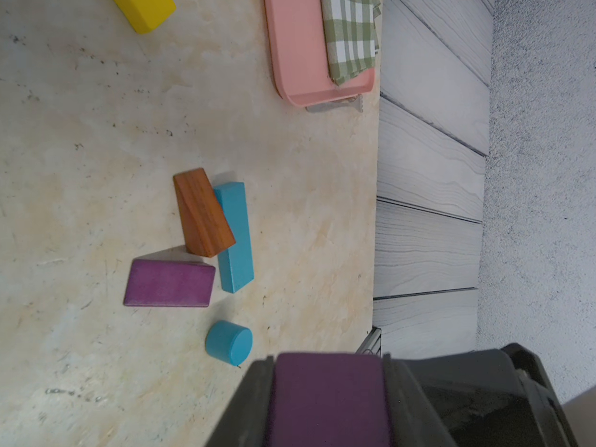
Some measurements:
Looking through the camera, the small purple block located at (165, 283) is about 23 cm away.
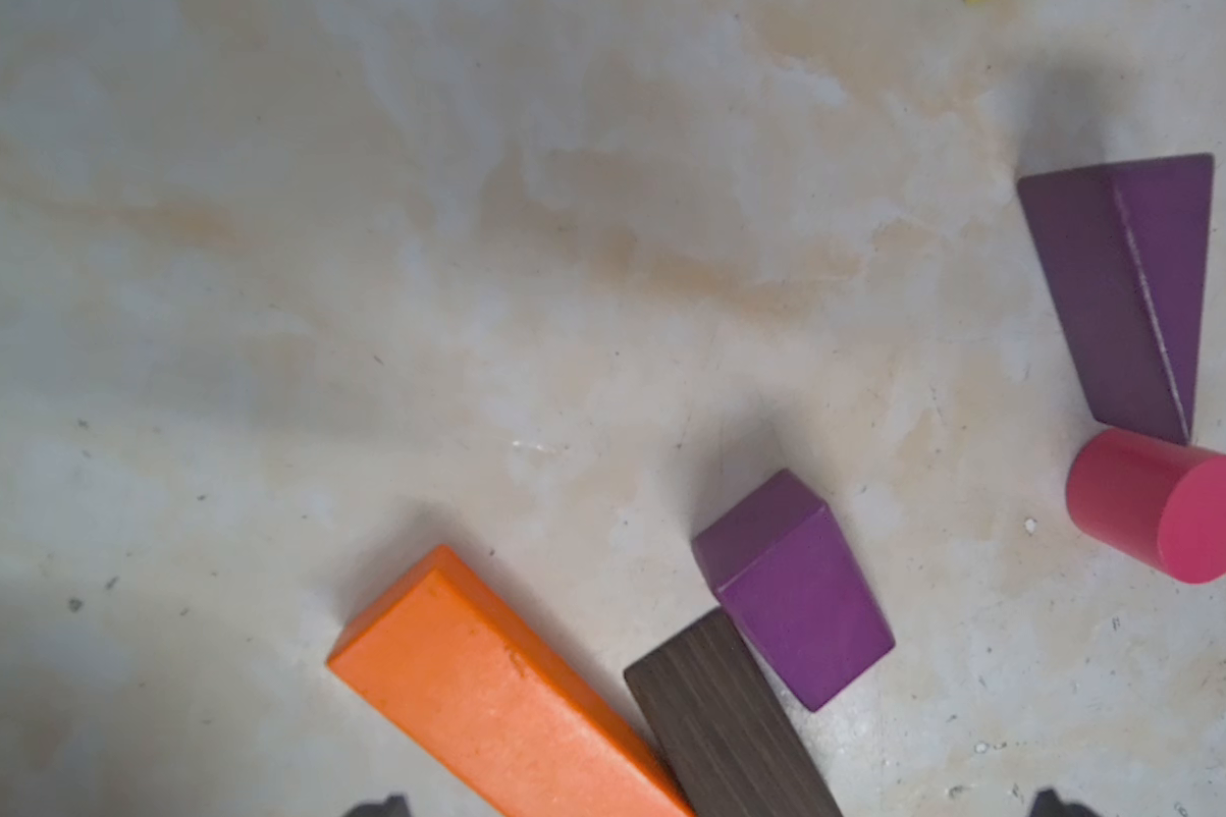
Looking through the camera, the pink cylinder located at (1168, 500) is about 16 cm away.
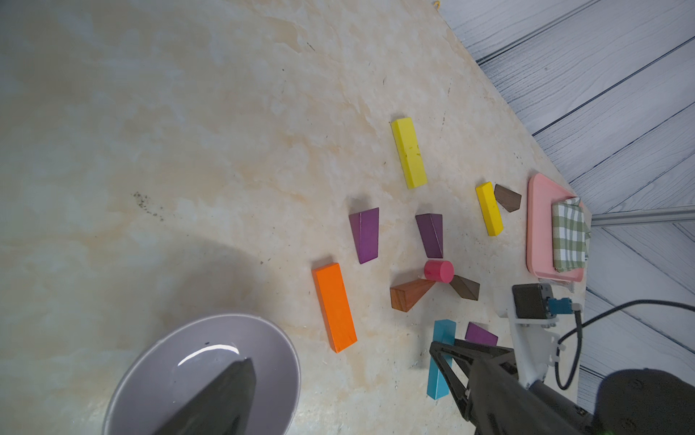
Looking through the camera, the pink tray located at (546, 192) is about 58 cm away.
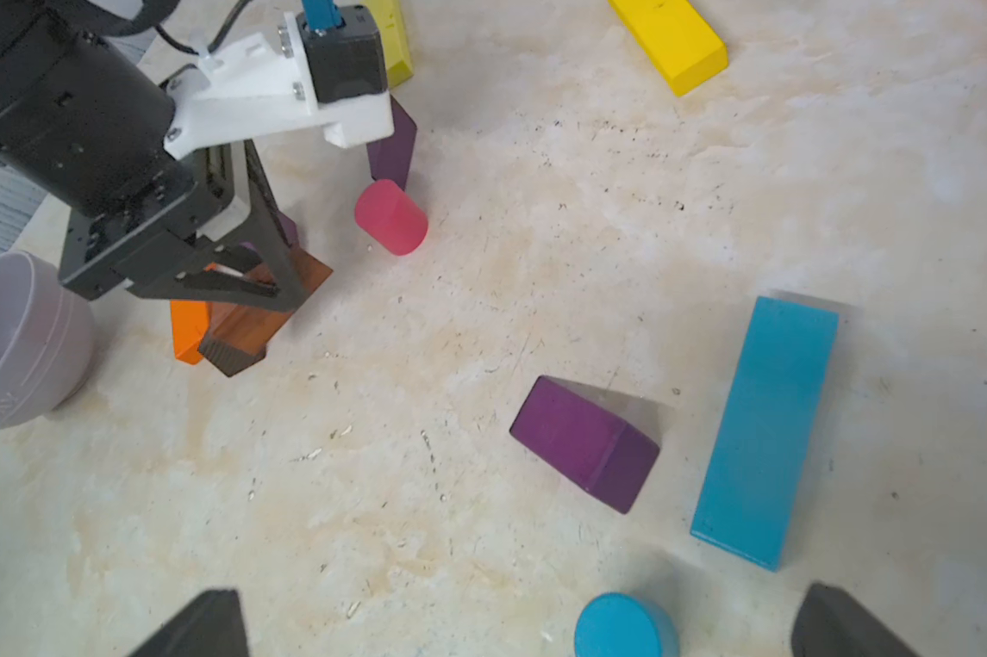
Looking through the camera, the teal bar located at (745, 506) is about 20 cm away.
